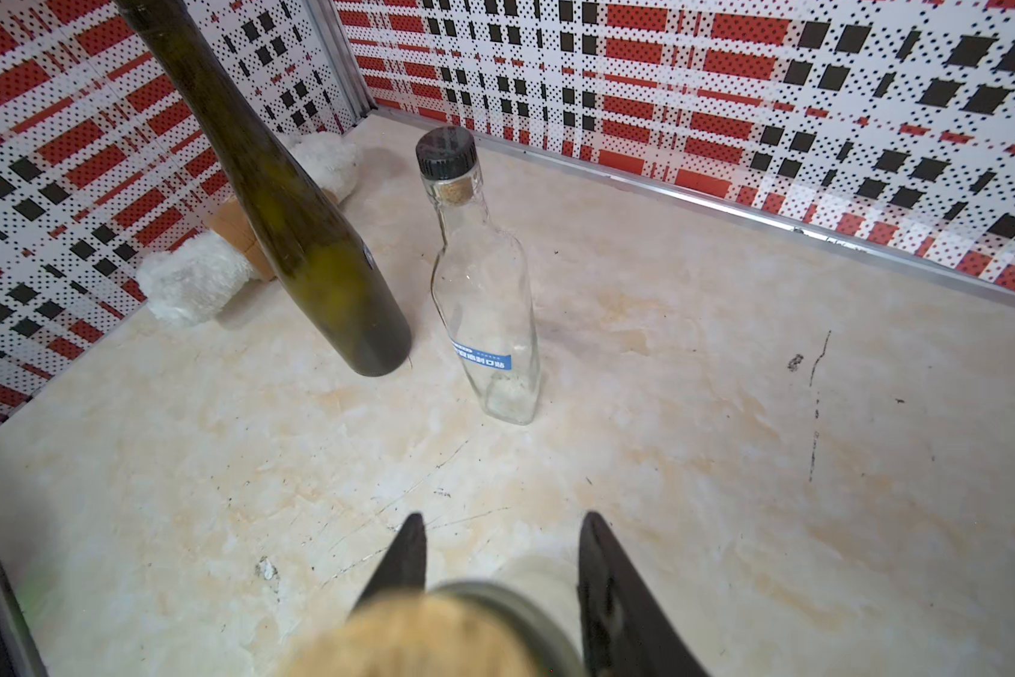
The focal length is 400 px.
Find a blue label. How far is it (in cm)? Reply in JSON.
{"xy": [483, 359], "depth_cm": 29.2}
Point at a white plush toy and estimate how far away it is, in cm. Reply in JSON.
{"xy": [208, 275], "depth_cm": 47.7}
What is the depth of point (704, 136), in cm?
50.4
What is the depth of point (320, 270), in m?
0.32
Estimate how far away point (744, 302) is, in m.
0.42
